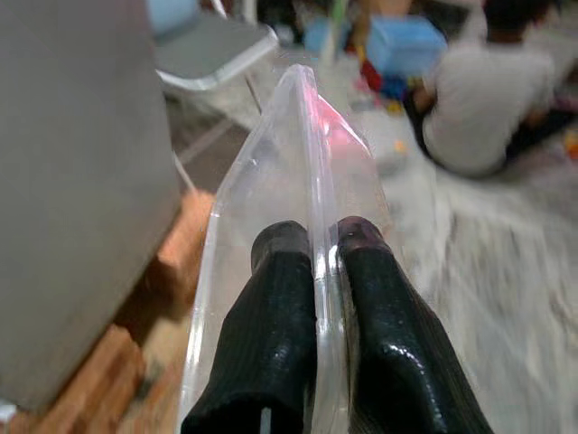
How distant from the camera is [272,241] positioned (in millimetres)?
82

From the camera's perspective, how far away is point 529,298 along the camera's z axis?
1.022 m

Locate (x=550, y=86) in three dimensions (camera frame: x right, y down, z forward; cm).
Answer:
(80.3, -39.2, 111.4)

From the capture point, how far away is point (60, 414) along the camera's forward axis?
554 millimetres

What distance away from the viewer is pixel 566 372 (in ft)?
2.956

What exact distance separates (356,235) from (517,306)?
44.62 inches

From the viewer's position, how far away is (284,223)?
9.1 cm

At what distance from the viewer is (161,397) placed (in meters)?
0.755

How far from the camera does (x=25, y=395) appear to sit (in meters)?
0.493

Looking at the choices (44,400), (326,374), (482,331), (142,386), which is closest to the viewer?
(326,374)

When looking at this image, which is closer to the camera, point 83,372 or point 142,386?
point 83,372

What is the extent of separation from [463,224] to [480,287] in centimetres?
23.3

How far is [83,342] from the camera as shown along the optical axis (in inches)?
22.84

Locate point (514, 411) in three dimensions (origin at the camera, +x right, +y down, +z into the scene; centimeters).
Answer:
(51.5, 45.1, 83.0)

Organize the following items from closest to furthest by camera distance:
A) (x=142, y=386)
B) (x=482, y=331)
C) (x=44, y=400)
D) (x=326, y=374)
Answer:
(x=326, y=374), (x=44, y=400), (x=142, y=386), (x=482, y=331)

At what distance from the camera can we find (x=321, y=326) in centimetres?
6.6

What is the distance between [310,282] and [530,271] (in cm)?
125.4

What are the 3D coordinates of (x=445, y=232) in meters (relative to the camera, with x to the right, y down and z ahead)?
(0.492, 0.059, 1.143)

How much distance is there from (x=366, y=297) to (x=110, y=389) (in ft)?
2.374

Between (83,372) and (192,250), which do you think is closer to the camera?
(83,372)

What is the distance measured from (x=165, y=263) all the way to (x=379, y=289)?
2.450ft

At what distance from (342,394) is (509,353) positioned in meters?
1.052

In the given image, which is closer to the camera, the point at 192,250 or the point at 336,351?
the point at 336,351
